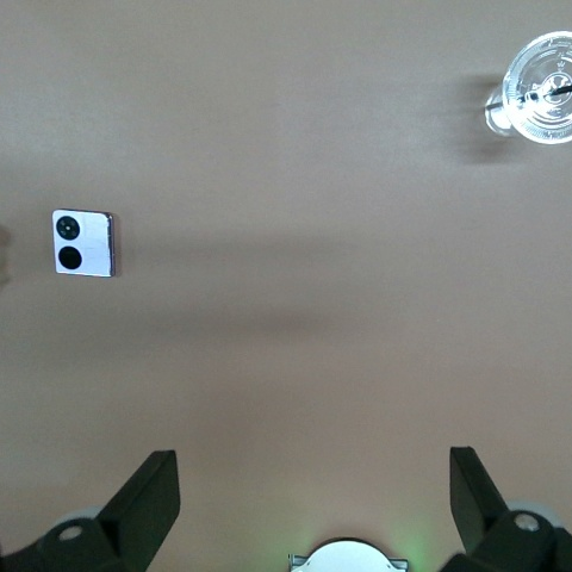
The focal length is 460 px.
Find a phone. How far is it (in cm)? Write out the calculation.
Pixel: (84, 232)
Edge pixels: (84, 211), (84, 274)
Span in pixels = 274 - 211 = 63 px
Actual span ~ 8.4 cm
Distance from the camera = focal length * actual span / span in pixels = 460 * 8.4 / 63 = 61.3 cm
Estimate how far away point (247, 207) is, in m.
0.600
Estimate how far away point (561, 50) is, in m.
0.413
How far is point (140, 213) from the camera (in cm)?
60.7
